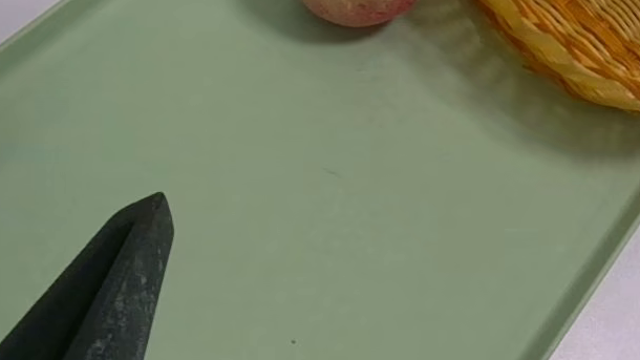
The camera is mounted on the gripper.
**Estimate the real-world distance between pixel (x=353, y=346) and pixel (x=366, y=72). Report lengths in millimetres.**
136 millimetres

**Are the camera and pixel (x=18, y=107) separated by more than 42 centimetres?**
no

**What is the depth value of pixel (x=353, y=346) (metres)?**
0.277 metres

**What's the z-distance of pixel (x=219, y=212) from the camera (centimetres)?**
29.9 centimetres

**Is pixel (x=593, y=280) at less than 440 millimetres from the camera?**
yes

